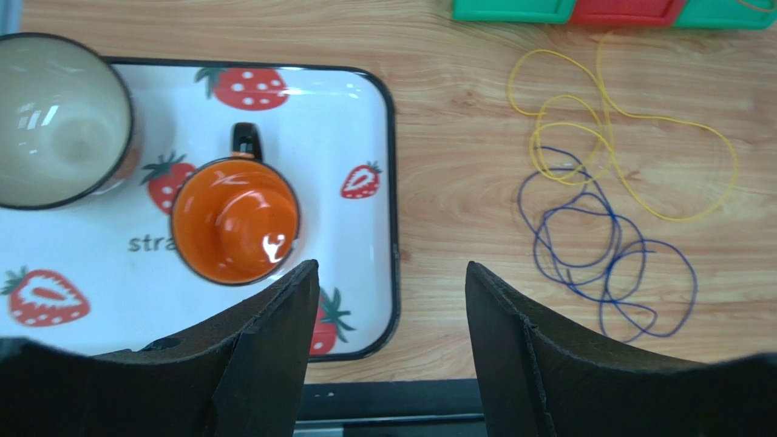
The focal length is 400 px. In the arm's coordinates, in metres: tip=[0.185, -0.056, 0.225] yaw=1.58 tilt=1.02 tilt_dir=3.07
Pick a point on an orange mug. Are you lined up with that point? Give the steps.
Orange mug: pixel (235, 207)
Spot straight below the gripper: (362, 275)
Gap right in the image ≈ -0.112 m
Gap up in the image ≈ 0.058 m
Image right, in the arm's axes = (cos(yaw), sin(yaw)) = (cos(1.58), sin(1.58)) = (-0.009, 1.000)
Image up, in the arm's axes = (-sin(yaw), cos(yaw)) = (-1.000, -0.009)
Move = gap right × image right + gap up × image up = -0.112 × (-0.009, 1.000) + 0.058 × (-1.000, -0.009) = (-0.057, -0.113) m
Target = tip + move = (0.185, -0.056) + (-0.057, -0.113) = (0.128, -0.169) m
Distance to move = √((-0.057)² + (-0.113)²) = 0.127 m
Lined up (within 0.02 m)? 0.127 ≥ 0.02, so no
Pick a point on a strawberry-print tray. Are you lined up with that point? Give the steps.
Strawberry-print tray: pixel (101, 292)
Spot straight below the gripper: (362, 275)
Gap right in the image ≈ -0.221 m
Gap up in the image ≈ -0.017 m
Image right, in the arm's axes = (cos(yaw), sin(yaw)) = (cos(1.58), sin(1.58)) = (-0.009, 1.000)
Image up, in the arm's axes = (-sin(yaw), cos(yaw)) = (-1.000, -0.009)
Move = gap right × image right + gap up × image up = -0.221 × (-0.009, 1.000) + (-0.017) × (-1.000, -0.009) = (0.019, -0.221) m
Target = tip + move = (0.185, -0.056) + (0.019, -0.221) = (0.204, -0.277) m
Distance to move = √(0.019² + (-0.221)²) = 0.222 m
Lined up (within 0.02 m)? 0.222 ≥ 0.02, so no
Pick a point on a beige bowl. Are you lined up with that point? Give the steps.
Beige bowl: pixel (65, 107)
Spot straight below the gripper: (362, 275)
Gap right in the image ≈ -0.245 m
Gap up in the image ≈ 0.133 m
Image right, in the arm's axes = (cos(yaw), sin(yaw)) = (cos(1.58), sin(1.58)) = (-0.009, 1.000)
Image up, in the arm's axes = (-sin(yaw), cos(yaw)) = (-1.000, -0.009)
Move = gap right × image right + gap up × image up = -0.245 × (-0.009, 1.000) + 0.133 × (-1.000, -0.009) = (-0.131, -0.246) m
Target = tip + move = (0.185, -0.056) + (-0.131, -0.246) = (0.054, -0.302) m
Distance to move = √((-0.131)² + (-0.246)²) = 0.279 m
Lined up (within 0.02 m)? 0.279 ≥ 0.02, so no
